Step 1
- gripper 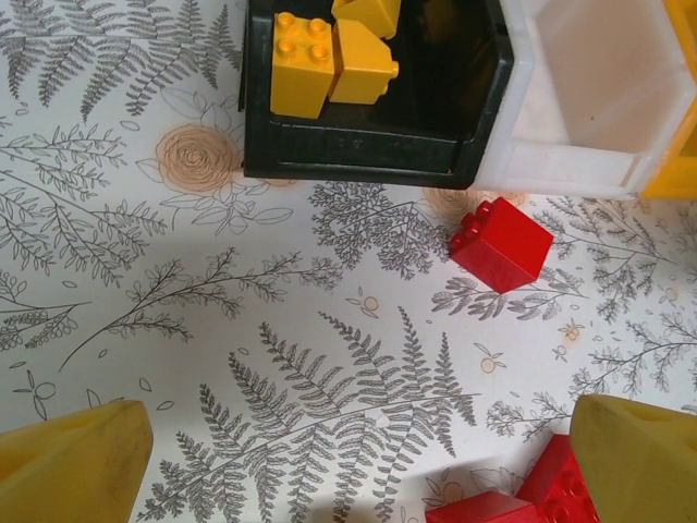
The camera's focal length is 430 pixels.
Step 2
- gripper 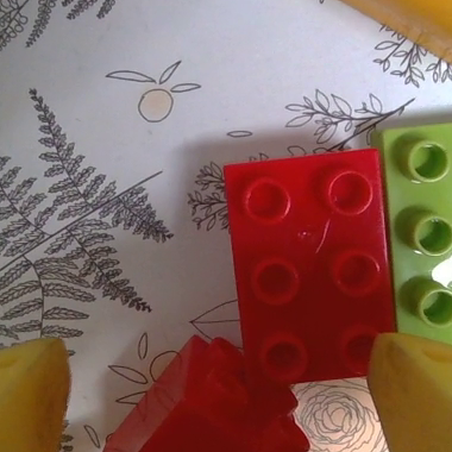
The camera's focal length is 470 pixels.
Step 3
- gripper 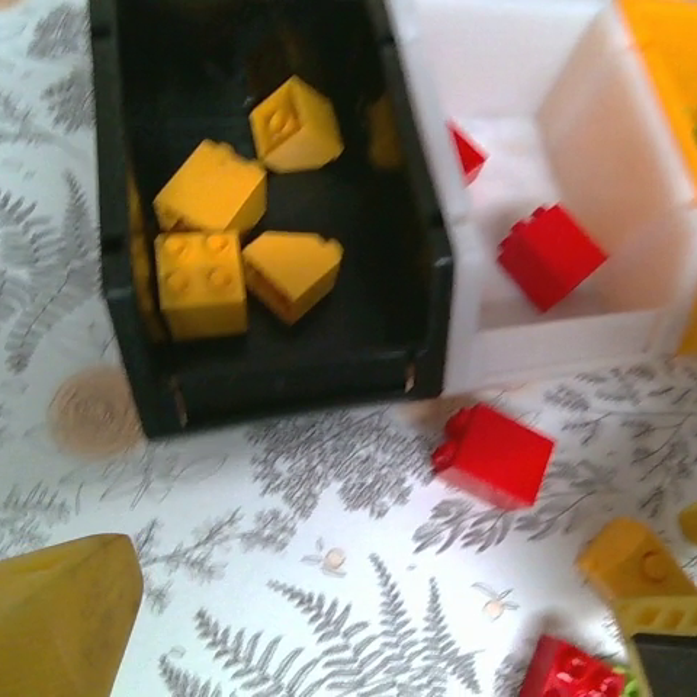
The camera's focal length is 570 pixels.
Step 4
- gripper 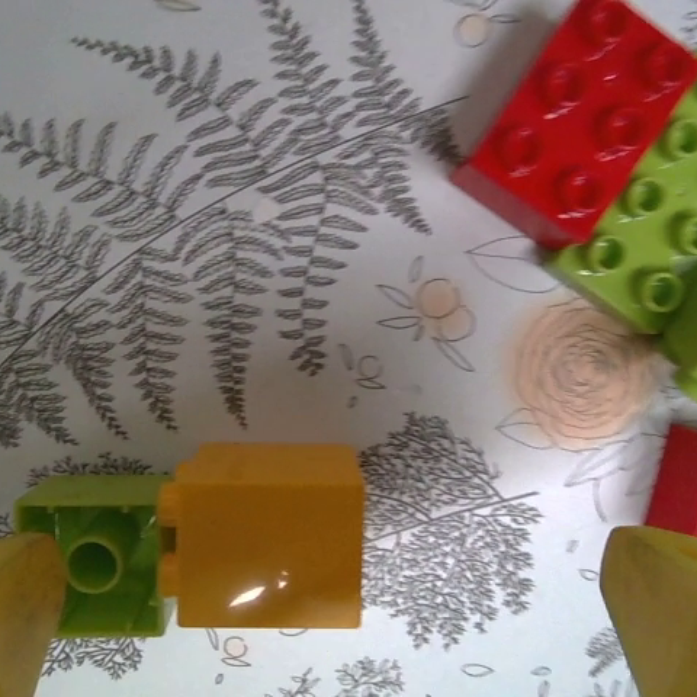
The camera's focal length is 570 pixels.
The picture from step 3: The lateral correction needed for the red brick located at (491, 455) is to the right.
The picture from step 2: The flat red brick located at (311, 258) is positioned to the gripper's right.
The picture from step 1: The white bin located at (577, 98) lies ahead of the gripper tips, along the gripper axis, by 24.9 centimetres.
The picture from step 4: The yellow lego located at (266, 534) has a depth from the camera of 11.3 centimetres.
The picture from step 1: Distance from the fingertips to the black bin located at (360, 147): 14.1 centimetres.
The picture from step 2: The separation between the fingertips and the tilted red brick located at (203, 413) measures 1.2 centimetres.
